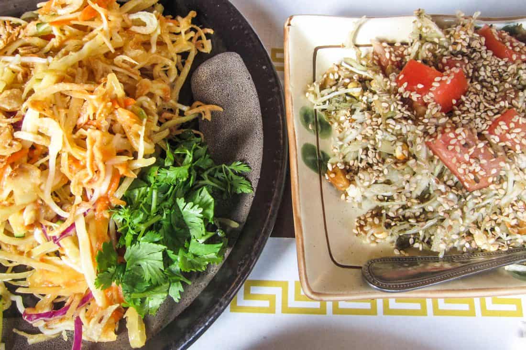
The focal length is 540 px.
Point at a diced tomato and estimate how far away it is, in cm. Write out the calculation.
Location: (460, 160)
Edges: (438, 136), (490, 177)
Span in pixels = √((490 - 438)² + (177 - 136)²) = 66 px
True span ≈ 3.0 cm
Depth = focal length × true span / span in pixels = 540 × 3.0 / 66 = 24.5 cm
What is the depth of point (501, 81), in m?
0.260
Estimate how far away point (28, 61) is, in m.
0.254
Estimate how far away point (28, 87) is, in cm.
25.0
